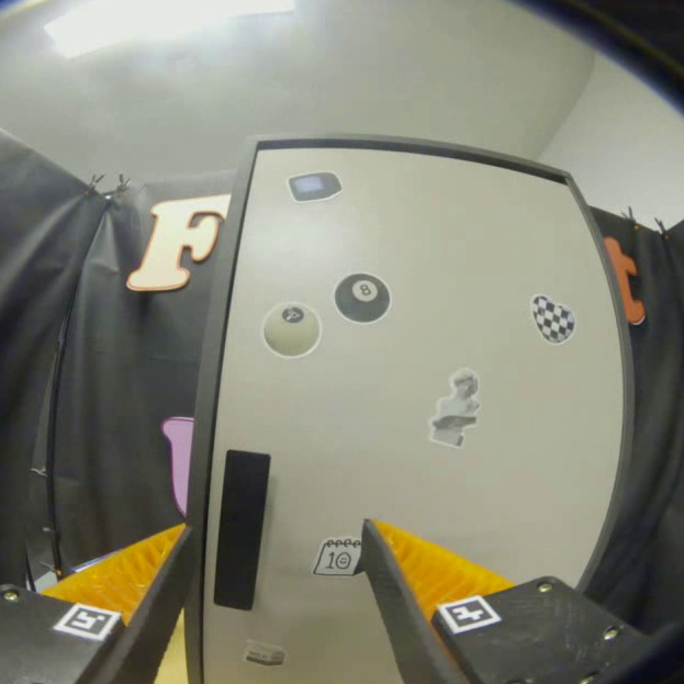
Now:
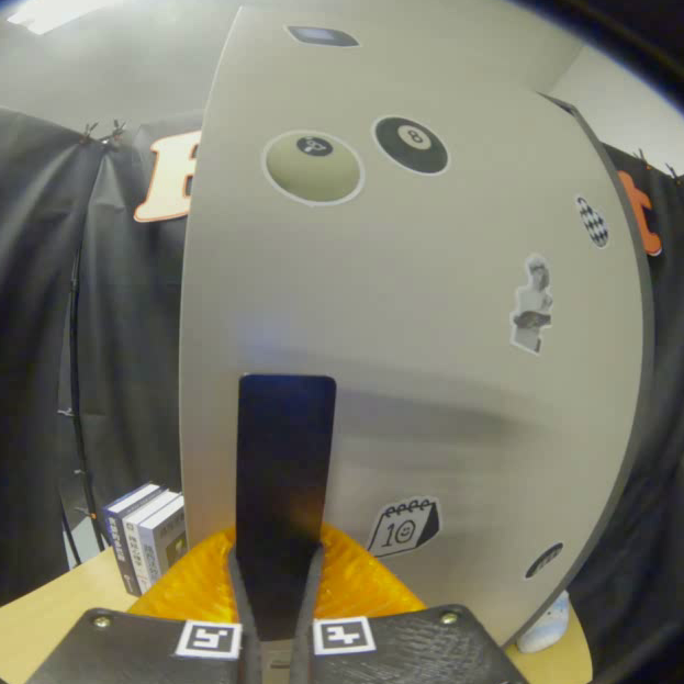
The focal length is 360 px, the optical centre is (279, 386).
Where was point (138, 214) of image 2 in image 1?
[132, 281]
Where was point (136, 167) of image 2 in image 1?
[135, 229]
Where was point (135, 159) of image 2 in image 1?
[135, 221]
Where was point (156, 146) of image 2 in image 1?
[156, 209]
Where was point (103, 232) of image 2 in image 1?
[95, 294]
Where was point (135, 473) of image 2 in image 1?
[104, 539]
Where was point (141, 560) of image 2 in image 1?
hidden
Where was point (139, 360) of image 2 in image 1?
[116, 428]
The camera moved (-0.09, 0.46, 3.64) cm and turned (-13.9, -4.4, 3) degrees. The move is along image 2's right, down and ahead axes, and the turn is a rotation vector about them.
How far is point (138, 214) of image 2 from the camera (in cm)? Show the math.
Same point in image 1: (132, 281)
Lens distortion: too large to triangulate
Depth ~ 76.2 cm
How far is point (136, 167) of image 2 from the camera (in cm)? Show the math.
Same point in image 1: (135, 229)
Lens distortion: too large to triangulate
Depth ~ 75.0 cm
